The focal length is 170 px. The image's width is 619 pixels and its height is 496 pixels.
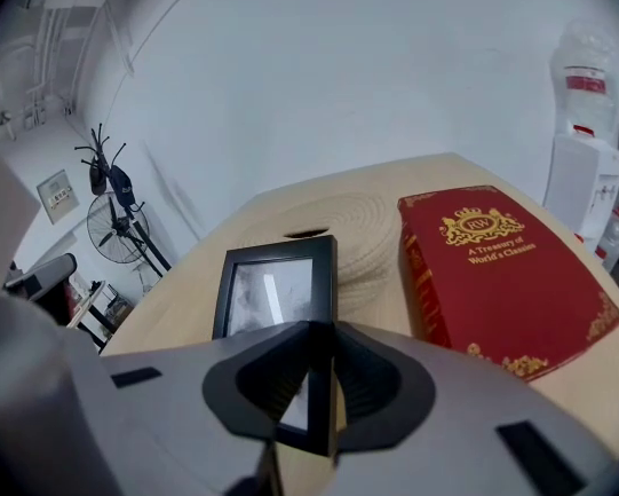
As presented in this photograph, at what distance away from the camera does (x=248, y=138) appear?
0.735m

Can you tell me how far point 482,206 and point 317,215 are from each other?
23.0 cm

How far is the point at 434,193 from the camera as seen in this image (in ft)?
0.766

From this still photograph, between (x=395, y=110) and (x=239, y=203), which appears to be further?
(x=239, y=203)

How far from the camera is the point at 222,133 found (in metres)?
0.749

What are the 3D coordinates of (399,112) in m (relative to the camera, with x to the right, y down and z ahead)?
(0.338, -0.513, 0.495)

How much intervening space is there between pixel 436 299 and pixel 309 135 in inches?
30.02

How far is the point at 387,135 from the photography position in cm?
56.6

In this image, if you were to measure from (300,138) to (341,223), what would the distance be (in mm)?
677

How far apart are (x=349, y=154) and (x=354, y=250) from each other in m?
0.671

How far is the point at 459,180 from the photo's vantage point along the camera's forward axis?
1.045 ft

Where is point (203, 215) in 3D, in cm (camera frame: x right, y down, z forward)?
(-81.2, -23.4, 119.7)

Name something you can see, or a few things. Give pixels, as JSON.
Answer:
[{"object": "red hardcover book", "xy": [497, 270]}]

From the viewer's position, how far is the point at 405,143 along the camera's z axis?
561 mm

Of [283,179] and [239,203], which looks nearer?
[283,179]

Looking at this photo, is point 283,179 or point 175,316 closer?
point 175,316

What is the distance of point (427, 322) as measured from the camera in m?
0.119

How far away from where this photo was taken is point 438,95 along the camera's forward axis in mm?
397
